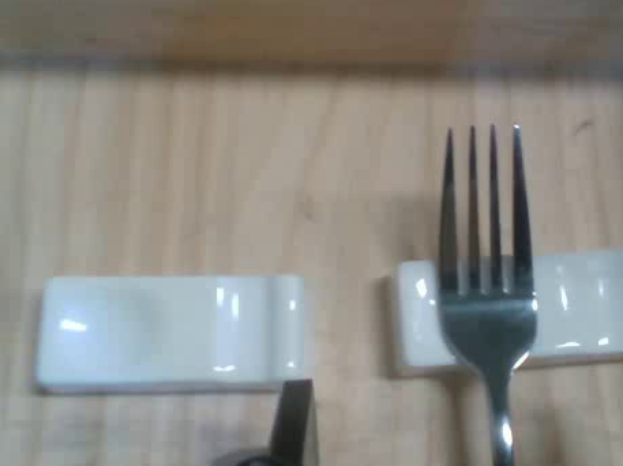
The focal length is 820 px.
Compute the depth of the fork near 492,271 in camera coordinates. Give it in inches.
Approx. 8.9 in.
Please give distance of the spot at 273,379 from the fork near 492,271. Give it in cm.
Approx. 6.8 cm.
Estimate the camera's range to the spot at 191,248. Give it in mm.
Approx. 255 mm.
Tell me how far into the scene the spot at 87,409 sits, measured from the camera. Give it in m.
Approx. 0.243 m.
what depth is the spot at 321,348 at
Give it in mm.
Approx. 246 mm.
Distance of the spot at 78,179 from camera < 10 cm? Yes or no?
No.
